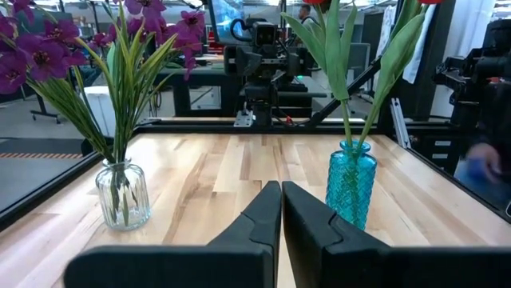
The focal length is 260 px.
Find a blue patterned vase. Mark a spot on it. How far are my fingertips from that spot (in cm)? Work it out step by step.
Where the fingertips would meet: at (281, 191), depth: about 11.0 cm
Blue patterned vase: at (352, 171), depth: about 29.5 cm
Ahead = object depth - fingertip depth = 29.5 - 11.0 = 18.5 cm
Right of the fingertips: about 9.8 cm
Down from the fingertips: about 1.0 cm
Distance = sqrt(ahead^2 + right^2 + down^2) = sqrt(18.5^2 + 9.8^2 + 1.0^2) = 21.0 cm
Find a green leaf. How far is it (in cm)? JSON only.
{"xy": [316, 48], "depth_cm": 26.3}
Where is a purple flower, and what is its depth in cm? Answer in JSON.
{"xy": [43, 52], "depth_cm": 20.8}
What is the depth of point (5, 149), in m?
2.750
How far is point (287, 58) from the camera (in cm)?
56.1
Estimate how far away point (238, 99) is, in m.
1.093
